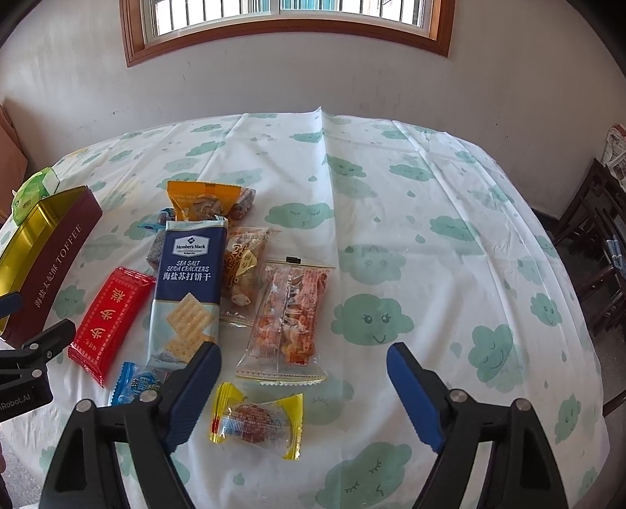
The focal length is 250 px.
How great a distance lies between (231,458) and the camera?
114mm

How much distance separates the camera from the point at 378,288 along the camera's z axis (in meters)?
0.207

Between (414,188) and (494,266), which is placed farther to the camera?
(414,188)

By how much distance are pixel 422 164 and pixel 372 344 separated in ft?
1.043

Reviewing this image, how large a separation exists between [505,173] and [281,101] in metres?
1.343

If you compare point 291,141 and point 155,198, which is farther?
point 291,141

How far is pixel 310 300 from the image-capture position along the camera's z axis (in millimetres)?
176

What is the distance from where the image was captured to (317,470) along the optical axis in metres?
0.113

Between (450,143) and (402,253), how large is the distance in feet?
1.311

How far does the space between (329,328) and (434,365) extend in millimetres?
88

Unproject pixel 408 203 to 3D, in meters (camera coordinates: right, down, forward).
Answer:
(0.117, -0.063, 0.290)

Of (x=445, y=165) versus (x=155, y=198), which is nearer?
(x=155, y=198)

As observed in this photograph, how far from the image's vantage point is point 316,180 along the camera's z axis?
307 mm

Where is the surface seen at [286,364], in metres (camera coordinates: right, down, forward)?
(-0.016, 0.069, 0.147)

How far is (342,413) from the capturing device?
0.140 m

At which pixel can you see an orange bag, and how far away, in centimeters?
[201, 200], 21.1 centimeters

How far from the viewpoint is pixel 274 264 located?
0.210 m

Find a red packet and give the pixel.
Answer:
[111, 319]

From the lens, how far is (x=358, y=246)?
237 mm

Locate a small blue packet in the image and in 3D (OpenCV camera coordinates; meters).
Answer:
(138, 384), at (-0.117, 0.085, 0.121)

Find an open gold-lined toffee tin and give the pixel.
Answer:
(58, 270)

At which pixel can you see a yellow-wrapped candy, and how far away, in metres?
[259,419], 0.118 metres
